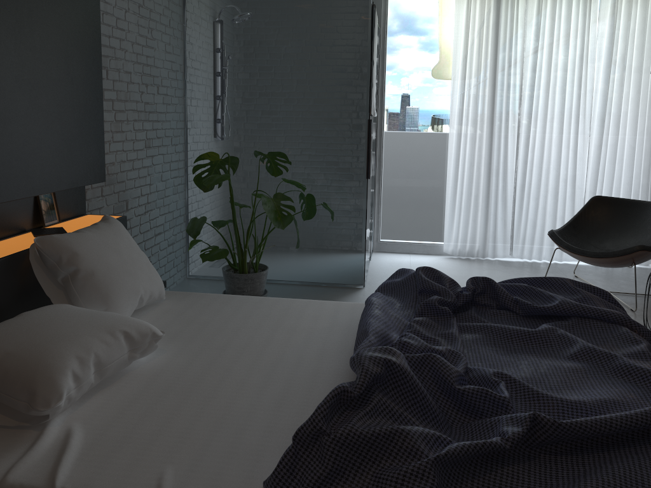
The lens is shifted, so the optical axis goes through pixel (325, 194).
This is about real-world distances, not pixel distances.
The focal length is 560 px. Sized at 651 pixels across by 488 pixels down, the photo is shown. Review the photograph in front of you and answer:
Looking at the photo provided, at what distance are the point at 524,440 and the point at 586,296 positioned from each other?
98 cm

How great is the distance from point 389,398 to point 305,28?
320cm

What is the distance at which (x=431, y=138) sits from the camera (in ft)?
17.3

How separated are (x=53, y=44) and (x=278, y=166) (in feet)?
6.83

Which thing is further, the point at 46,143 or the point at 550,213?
the point at 550,213

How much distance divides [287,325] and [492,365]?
84cm

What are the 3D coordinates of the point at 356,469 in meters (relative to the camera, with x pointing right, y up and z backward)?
(0.07, -0.60, -1.23)

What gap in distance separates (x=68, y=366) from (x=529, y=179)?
440cm

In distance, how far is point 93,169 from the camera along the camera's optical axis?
8.80 ft

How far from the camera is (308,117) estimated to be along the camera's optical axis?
4.15 m

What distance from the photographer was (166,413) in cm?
158

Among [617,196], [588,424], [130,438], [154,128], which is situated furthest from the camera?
[617,196]

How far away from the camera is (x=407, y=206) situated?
539 cm

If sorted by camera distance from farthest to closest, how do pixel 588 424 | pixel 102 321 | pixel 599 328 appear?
1. pixel 599 328
2. pixel 102 321
3. pixel 588 424

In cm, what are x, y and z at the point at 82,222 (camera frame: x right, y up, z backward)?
(-112, -13, -259)

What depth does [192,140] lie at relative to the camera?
4.30 m

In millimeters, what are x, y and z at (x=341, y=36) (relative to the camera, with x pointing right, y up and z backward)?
(112, 1134, -4045)

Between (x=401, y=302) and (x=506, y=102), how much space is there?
3.32 m

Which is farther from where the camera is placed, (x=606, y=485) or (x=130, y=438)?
(x=130, y=438)

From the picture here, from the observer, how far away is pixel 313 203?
3875 millimetres

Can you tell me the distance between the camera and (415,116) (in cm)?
527

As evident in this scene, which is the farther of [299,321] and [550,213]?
[550,213]

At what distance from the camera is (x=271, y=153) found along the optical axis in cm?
370
